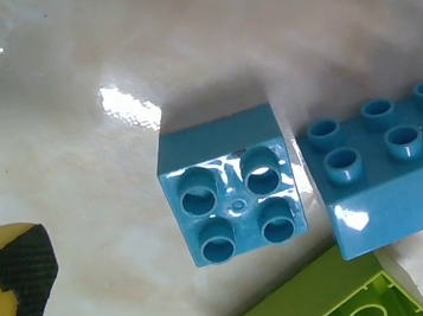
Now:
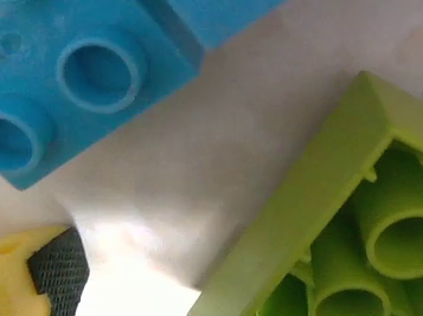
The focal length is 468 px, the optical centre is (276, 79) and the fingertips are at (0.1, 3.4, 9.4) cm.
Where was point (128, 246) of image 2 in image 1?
[191, 294]
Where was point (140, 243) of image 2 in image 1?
[197, 292]
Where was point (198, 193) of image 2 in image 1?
[247, 269]
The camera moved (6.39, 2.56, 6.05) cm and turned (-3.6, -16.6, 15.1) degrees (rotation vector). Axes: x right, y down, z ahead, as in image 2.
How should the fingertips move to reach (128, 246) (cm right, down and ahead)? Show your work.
In image 1: (191, 294)
Lens distortion: small
Without the rotation = (191, 294) rotated by (3.6, 16.6, -15.1) degrees = (381, 257)
Disparity in x = 381 - 128 = 253 px
Pixels from centre = 381 - 276 = 105 px
Depth = (focal length * move right - pixels from centre * move ahead) / disparity = (468 * 6.39 - 105 * 6.05) / 253 = (2990.52 - 635.25) / 253 = 2355.27 / 253 = 9.3 cm
Right of the camera = (x - centre x) * depth / focal length = (128 - 276) * 9.3 / 468 = -2.9 cm
Down from the camera = (y - centre y) * depth / focal length = (246 - 79) * 9.3 / 468 = 3.3 cm
Offset = (right, down, depth) - fingertips = (-2.9, 3.3, 9.3) - (0.1, 3.4, 9.4) = (-3.0, -0.1, -0.1) cm
Between the fingers? maybe
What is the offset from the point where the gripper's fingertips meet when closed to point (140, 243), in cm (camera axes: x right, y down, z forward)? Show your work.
In image 1: (197, 292)
Lens distortion: small
Without the rotation = (197, 292) rotated by (3.6, 16.6, -15.1) degrees = (386, 255)
Disparity in x = 386 - 140 = 246 px
Pixels from centre = 386 - 276 = 110 px
Depth = (focal length * move right - pixels from centre * move ahead) / disparity = (468 * 6.39 - 110 * 6.05) / 246 = (2990.52 - 665.5) / 246 = 2325.02 / 246 = 9.5 cm
Right of the camera = (x - centre x) * depth / focal length = (140 - 276) * 9.5 / 468 = -2.8 cm
Down from the camera = (y - centre y) * depth / focal length = (243 - 79) * 9.5 / 468 = 3.3 cm
Offset = (right, down, depth) - fingertips = (-2.8, 3.3, 9.5) - (0.1, 3.4, 9.4) = (-2.9, -0.1, 0.1) cm
Between the fingers? maybe
